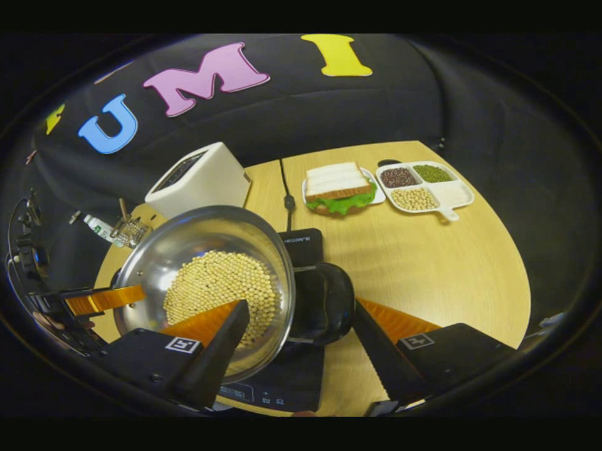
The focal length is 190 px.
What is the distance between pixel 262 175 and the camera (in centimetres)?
46.7

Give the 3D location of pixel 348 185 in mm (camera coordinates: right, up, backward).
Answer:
(73, 70, -280)

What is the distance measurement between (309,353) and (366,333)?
0.093 metres

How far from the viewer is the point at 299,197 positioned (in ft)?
1.167

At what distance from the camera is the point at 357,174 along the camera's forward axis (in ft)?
0.966

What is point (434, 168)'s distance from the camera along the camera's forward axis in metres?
0.312

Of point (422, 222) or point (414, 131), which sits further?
point (414, 131)

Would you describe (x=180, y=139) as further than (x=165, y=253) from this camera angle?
Yes

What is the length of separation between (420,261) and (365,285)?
84 millimetres

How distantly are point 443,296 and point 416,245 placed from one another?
9.2 centimetres

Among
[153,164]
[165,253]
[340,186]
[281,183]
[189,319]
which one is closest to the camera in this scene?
[189,319]

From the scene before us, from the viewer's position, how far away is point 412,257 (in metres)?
0.213

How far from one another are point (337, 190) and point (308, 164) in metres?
0.199

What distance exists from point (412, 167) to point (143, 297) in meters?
0.541

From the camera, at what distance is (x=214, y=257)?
20.7 cm

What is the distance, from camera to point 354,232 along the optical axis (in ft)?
0.871

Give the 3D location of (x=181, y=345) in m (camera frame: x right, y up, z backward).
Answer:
(-0.056, -0.062, -0.055)

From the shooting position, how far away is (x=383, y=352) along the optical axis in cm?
6.6

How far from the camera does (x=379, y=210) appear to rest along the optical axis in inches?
11.06

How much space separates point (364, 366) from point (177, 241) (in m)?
0.282

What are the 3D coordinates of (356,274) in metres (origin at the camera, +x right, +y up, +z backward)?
(0.069, -0.067, -0.221)

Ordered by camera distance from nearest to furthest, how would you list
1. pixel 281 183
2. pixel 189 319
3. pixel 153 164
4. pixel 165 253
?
1. pixel 189 319
2. pixel 165 253
3. pixel 281 183
4. pixel 153 164

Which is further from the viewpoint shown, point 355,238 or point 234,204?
point 234,204
